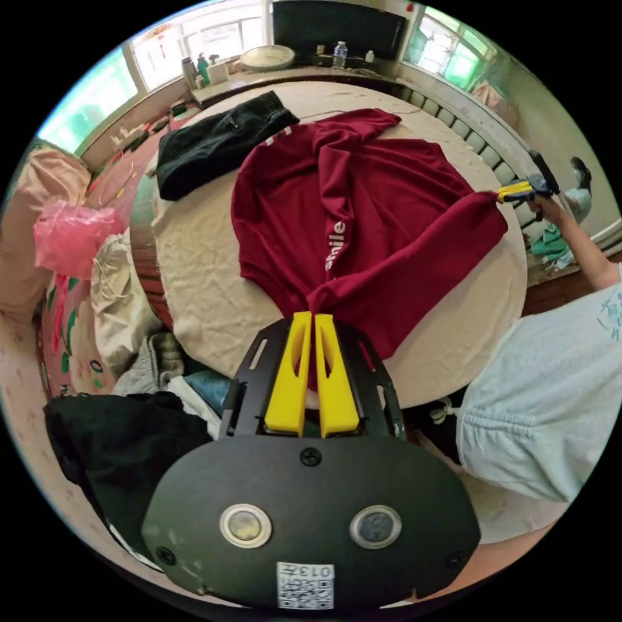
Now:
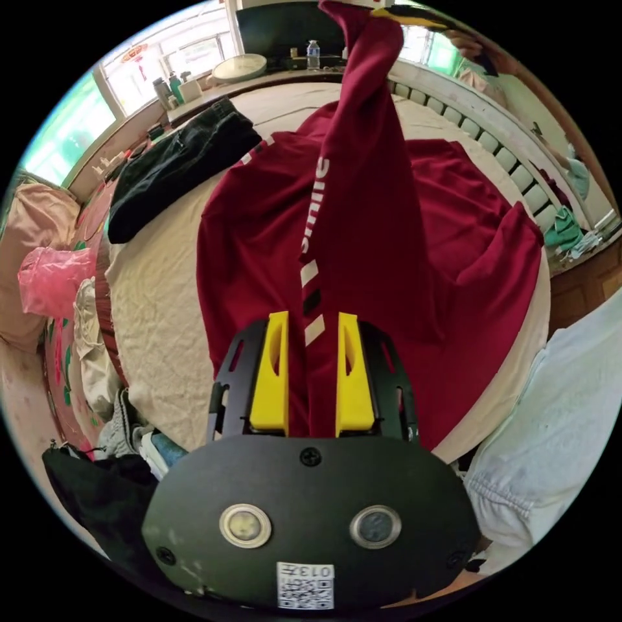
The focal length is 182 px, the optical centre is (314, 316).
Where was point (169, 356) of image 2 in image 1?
[228, 291]
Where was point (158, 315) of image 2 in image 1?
[218, 259]
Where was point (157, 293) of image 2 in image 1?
[217, 242]
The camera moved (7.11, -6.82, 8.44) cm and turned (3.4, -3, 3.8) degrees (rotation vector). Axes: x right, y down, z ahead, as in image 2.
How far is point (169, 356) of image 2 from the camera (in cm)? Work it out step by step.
Same point in image 1: (228, 291)
Lens distortion: too large to triangulate
Estimated depth: about 19.7 cm
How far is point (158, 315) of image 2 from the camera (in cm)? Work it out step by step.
Same point in image 1: (218, 259)
Lens distortion: too large to triangulate
Estimated depth: about 20.7 cm
